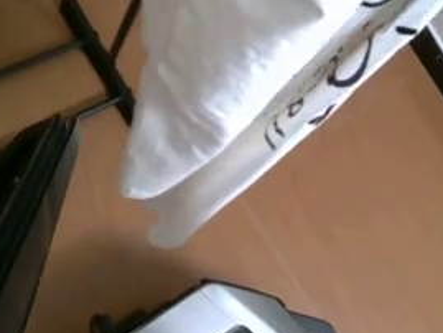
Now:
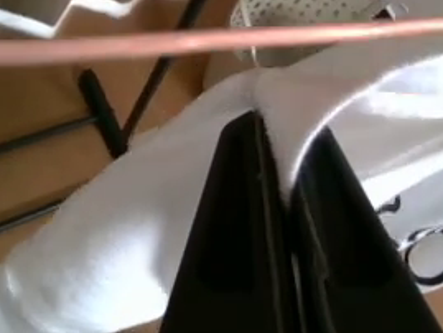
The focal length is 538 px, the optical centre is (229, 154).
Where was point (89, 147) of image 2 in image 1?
[77, 72]
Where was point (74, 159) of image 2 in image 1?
[64, 85]
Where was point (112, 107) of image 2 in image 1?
[96, 31]
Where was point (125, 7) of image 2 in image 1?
out of view
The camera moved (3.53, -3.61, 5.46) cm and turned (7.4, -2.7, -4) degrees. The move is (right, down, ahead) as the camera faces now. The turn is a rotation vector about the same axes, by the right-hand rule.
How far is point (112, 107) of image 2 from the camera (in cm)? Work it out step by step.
In image 1: (96, 31)
Lens distortion: small
Corrected for the turn = (96, 31) rotated by (-7.4, 2.7, 4) degrees = (131, 95)
Shift in x = 131 - 112 = 19 px
Pixels from centre = 131 - 229 = -98 px
Depth = (focal length × move right - pixels from centre × move ahead) / shift = (538 × 3.53 - (-98) × 5.46) / 19 = (1899.14 - (-535.08)) / 19 = 2434.22 / 19 = 128.1 cm
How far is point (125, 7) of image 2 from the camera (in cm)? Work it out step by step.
In image 1: out of view, so can't triangulate
Depth by eye ≈ 131.2 cm
